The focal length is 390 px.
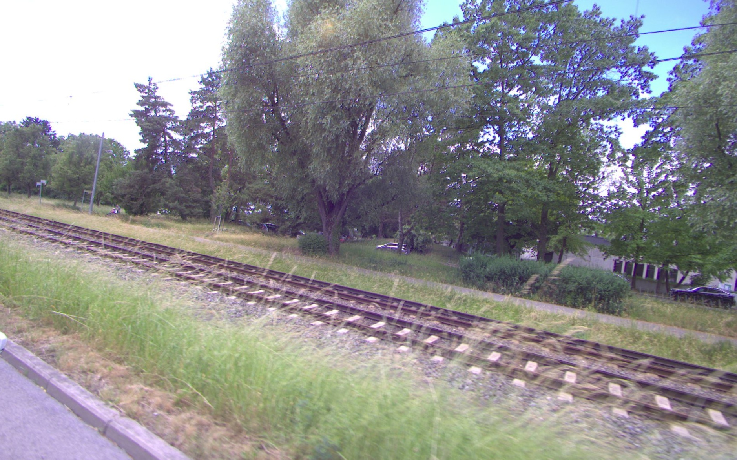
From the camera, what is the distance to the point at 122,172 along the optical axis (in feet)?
135

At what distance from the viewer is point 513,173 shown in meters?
20.8

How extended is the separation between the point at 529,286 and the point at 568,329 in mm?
5525

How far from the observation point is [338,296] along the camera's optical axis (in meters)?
11.9

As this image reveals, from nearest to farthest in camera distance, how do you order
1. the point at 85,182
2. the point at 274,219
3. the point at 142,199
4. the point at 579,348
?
1. the point at 579,348
2. the point at 274,219
3. the point at 142,199
4. the point at 85,182

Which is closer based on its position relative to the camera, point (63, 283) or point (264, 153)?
point (63, 283)

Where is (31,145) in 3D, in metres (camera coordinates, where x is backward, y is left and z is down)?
(-56.12, 48.46, -11.63)

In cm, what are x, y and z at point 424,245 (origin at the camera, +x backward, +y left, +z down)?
(-4887, -702, 192)

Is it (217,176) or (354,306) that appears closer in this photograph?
(354,306)

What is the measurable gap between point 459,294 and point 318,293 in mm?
6589

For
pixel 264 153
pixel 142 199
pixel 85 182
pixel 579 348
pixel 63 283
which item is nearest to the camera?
pixel 63 283

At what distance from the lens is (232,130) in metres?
24.4

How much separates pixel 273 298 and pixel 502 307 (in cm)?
872

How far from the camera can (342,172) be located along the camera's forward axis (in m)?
22.5

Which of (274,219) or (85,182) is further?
(85,182)

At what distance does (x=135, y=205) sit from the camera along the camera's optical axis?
42.4 metres

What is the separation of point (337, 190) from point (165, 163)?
26.0m

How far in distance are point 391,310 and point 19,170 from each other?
67.1 m

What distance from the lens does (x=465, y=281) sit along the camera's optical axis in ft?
66.9

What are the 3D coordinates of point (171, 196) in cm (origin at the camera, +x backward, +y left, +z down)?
(-3857, 1954, -324)

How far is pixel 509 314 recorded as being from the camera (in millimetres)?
14219

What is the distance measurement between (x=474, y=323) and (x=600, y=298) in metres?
9.36

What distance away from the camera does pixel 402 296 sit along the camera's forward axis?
15125mm
